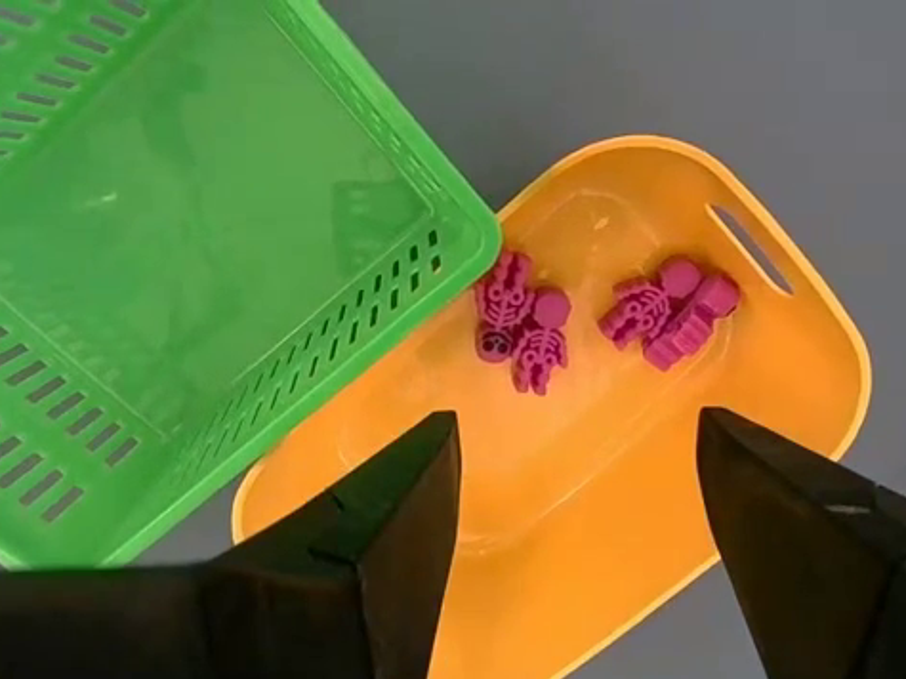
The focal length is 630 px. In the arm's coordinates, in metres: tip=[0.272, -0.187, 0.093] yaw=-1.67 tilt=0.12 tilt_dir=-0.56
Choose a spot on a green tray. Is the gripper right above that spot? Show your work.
Green tray: at (201, 222)
Going straight down, the gripper lands at: (537, 330)
Offset right in the image ≈ -0.102 m
Offset up in the image ≈ 0.032 m
Image right, in the arm's axes = (cos(yaw), sin(yaw)) = (cos(-1.67), sin(-1.67)) = (-0.099, -0.995)
Image up, in the arm's axes = (-sin(yaw), cos(yaw)) = (0.995, -0.099)
Move = offset right * image right + offset up * image up = -0.102 * (-0.099, -0.995) + 0.032 * (0.995, -0.099) = (0.042, 0.098) m
New position = tip + move = (0.272, -0.187) + (0.042, 0.098) = (0.314, -0.089) m
Distance to move = sqrt(0.042^2 + 0.098^2) = 0.107 m
Lined up (within 0.02 m)? 0.107 >= 0.02, so no
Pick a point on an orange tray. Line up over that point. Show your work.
Orange tray: at (582, 534)
Going straight down, the gripper lands at: (537, 330)
Offset right in the image ≈ 0.015 m
Offset up in the image ≈ -0.068 m
Image right, in the arm's axes = (cos(yaw), sin(yaw)) = (cos(-1.67), sin(-1.67)) = (-0.099, -0.995)
Image up, in the arm's axes = (-sin(yaw), cos(yaw)) = (0.995, -0.099)
Move = offset right * image right + offset up * image up = 0.015 * (-0.099, -0.995) + (-0.068) * (0.995, -0.099) = (-0.069, -0.008) m
New position = tip + move = (0.272, -0.187) + (-0.069, -0.008) = (0.203, -0.195) m
Distance to move = sqrt((-0.069)^2 + (-0.008)^2) = 0.069 m
Lined up to begin with (within 0.02 m)? 0.069 >= 0.02, so no
